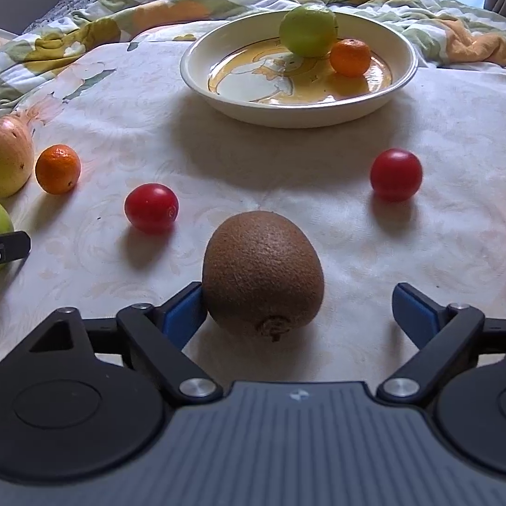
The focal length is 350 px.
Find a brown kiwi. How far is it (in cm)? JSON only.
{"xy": [263, 277], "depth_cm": 11.2}
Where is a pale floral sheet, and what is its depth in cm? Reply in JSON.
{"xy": [484, 134], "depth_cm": 23.8}
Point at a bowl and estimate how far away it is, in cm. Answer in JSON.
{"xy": [240, 67], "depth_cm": 29.8}
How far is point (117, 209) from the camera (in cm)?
20.3
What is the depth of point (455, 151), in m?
0.225
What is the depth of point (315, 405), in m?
0.053
